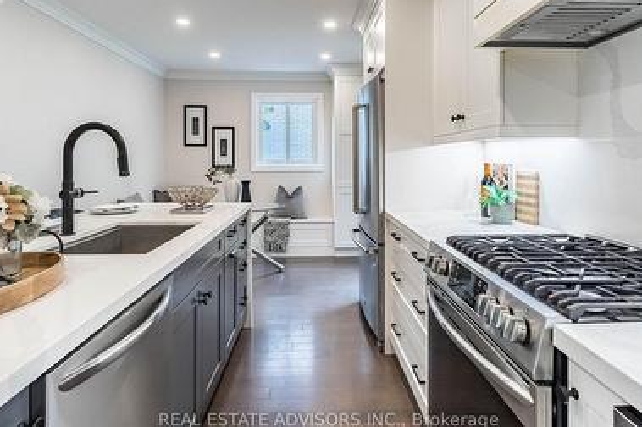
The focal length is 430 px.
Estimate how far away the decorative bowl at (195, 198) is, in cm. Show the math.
Edge pixels: (168, 193), (217, 191)
Actual span ≈ 32.4 cm
Span in pixels = √((217 - 168)² + (193 - 191)²) = 49 px
Depth = focal length · actual span / span in pixels = 430 · 32.4 / 49 = 284.3 cm
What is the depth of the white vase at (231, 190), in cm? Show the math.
Edge pixels: (234, 174), (236, 202)
Actual span ≈ 24.8 cm
Span in pixels = √((236 - 234)² + (202 - 174)²) = 28 px
Depth = focal length · actual span / span in pixels = 430 · 24.8 / 28 = 380.9 cm
